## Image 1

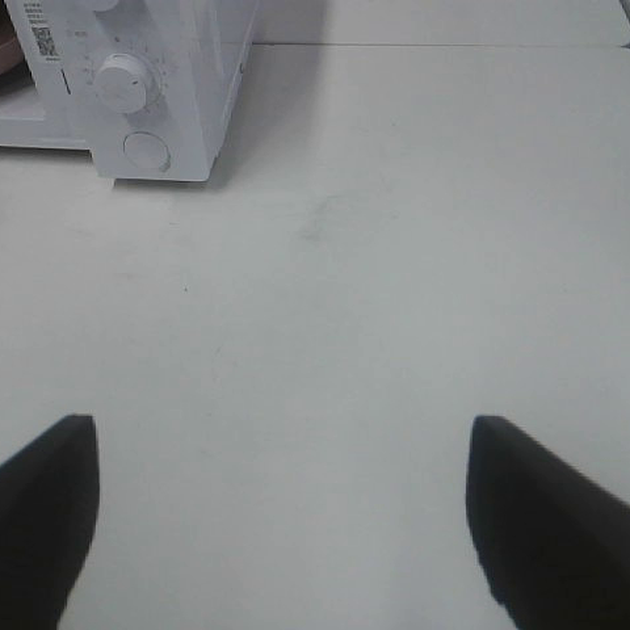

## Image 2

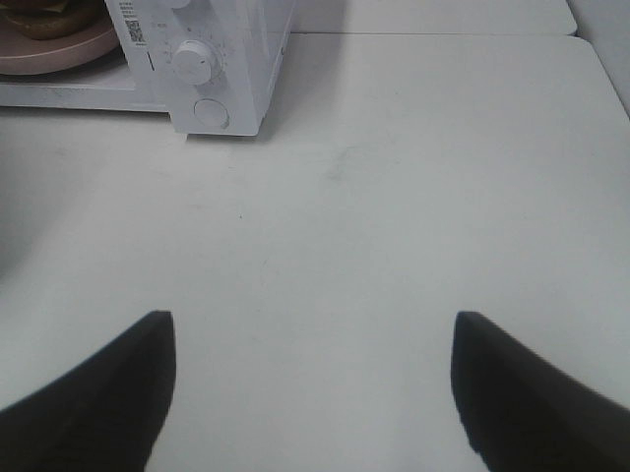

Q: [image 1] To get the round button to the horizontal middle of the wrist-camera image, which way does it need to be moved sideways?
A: right
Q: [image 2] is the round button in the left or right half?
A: left
